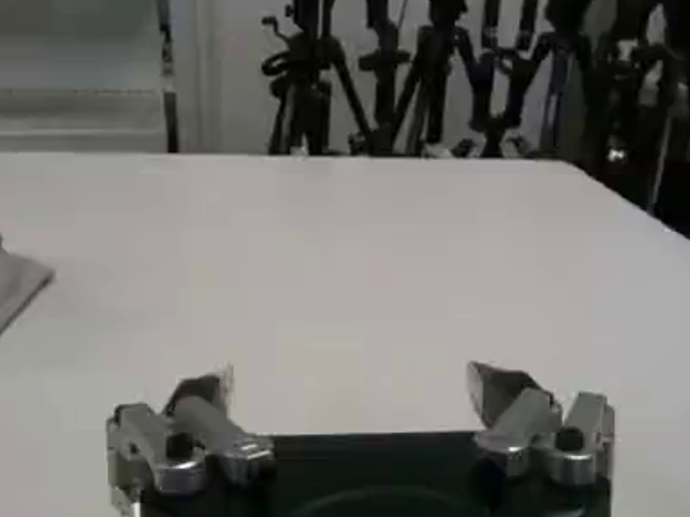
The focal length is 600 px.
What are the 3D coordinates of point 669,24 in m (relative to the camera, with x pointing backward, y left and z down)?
(-1.272, -0.697, -0.504)

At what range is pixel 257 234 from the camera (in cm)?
46.2

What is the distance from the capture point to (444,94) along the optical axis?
4.075 ft

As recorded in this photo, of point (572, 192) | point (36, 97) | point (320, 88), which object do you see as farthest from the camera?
point (36, 97)

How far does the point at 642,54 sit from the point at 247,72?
0.899 meters

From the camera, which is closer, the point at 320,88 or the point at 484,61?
the point at 320,88

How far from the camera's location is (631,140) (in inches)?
50.52

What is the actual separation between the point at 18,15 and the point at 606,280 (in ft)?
4.276

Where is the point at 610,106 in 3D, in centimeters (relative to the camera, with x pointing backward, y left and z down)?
(-117.3, -52.3, -30.0)

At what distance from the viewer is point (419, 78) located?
1.195 metres

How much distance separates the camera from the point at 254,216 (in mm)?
499

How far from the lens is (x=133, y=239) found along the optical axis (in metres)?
0.445

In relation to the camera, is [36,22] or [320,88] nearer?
[320,88]

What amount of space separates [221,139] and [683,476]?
4.627 feet

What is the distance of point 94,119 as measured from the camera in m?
1.101

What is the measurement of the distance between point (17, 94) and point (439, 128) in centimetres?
89.7

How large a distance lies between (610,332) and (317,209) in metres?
0.263

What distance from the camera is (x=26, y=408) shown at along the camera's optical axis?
10.43 inches

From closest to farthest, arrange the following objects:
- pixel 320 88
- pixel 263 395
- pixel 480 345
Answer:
1. pixel 263 395
2. pixel 480 345
3. pixel 320 88

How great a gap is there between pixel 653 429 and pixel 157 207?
0.403 metres

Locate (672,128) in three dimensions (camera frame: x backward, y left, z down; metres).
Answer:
(-1.241, -0.686, -0.273)

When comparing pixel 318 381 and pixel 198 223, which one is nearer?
pixel 318 381

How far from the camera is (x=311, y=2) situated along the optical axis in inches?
42.80
